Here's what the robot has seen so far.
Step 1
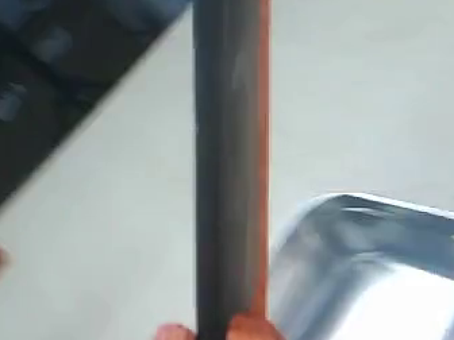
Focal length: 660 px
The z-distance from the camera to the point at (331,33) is 70.2 centimetres.
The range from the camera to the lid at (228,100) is 10.9 centimetres.
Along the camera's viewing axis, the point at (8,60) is 187.2 centimetres out.
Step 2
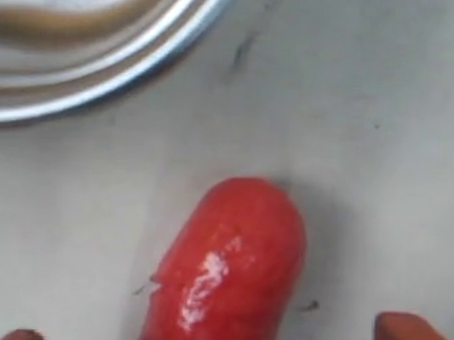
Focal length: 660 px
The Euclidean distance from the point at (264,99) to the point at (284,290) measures 4.1 centimetres.
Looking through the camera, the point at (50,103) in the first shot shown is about 186.0 centimetres away.
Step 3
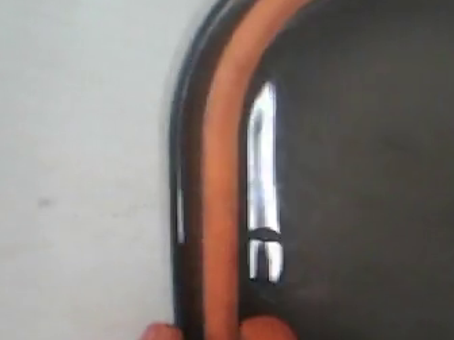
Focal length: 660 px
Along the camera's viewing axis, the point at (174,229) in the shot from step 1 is 64.9 centimetres out.
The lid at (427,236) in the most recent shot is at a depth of 12.4 centimetres.
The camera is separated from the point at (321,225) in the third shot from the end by 45.0 centimetres.
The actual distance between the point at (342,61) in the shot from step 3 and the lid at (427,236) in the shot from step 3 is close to 3.6 centimetres.
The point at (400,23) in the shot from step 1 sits 64.3 centimetres from the camera.
